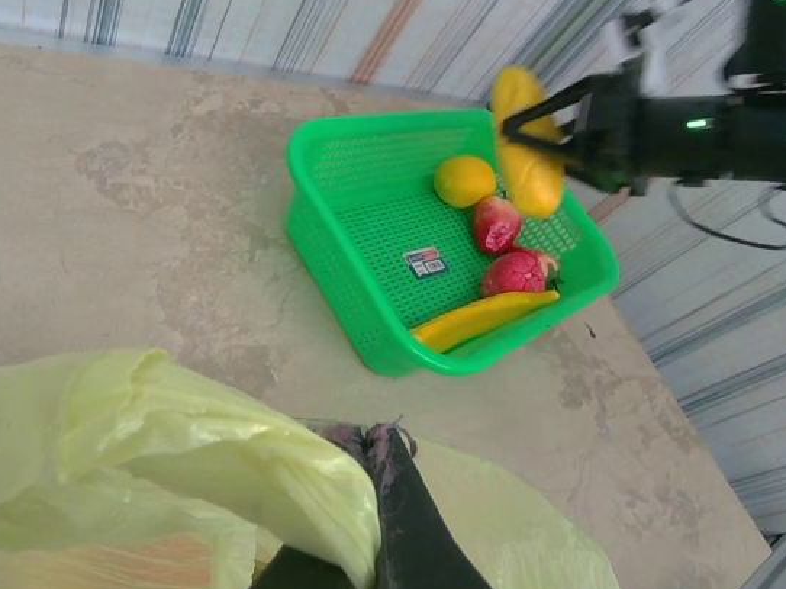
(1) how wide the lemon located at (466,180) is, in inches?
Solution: I'd estimate 2.8 in.
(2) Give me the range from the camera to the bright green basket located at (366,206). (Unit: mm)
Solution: I'd say 633 mm.
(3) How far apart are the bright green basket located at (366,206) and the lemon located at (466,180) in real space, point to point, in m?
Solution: I get 0.130 m.
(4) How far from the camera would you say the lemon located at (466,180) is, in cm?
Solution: 67.1 cm, roughly.
